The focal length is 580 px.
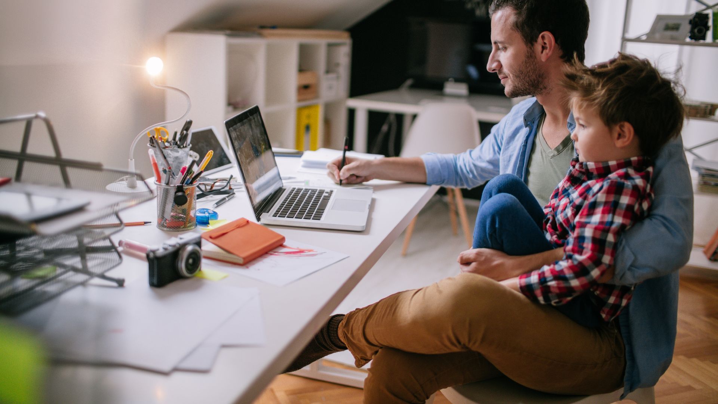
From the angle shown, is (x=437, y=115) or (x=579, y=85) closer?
(x=579, y=85)

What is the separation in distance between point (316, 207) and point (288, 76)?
2.09 metres

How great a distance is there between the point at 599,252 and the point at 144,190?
1077mm

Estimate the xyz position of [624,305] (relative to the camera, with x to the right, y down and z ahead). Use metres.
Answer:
(0.52, 0.20, 1.12)

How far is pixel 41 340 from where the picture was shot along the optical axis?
79 centimetres

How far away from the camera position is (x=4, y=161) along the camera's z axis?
0.89m

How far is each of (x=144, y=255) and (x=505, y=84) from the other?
1057mm

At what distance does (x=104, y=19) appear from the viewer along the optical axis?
224 cm

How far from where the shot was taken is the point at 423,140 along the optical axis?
3.13 metres

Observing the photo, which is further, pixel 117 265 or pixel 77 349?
pixel 117 265

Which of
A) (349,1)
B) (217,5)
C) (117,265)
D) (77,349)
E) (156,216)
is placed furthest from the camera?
(349,1)

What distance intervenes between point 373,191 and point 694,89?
98.6 inches

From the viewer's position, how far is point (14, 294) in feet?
2.76

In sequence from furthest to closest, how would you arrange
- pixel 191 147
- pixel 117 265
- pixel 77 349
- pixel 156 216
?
pixel 191 147 → pixel 156 216 → pixel 117 265 → pixel 77 349

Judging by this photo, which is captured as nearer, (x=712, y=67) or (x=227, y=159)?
(x=227, y=159)

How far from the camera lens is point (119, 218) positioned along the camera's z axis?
106cm

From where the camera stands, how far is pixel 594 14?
3508 mm

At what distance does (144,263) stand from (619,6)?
330 centimetres

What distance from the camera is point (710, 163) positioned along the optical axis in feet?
9.52

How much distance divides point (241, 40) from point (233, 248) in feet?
6.23

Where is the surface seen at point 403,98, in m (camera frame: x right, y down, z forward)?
(0.29, -0.68, 3.76)

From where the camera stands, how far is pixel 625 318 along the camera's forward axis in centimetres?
113

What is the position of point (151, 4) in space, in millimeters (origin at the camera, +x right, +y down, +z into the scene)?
(-878, -836, 2432)
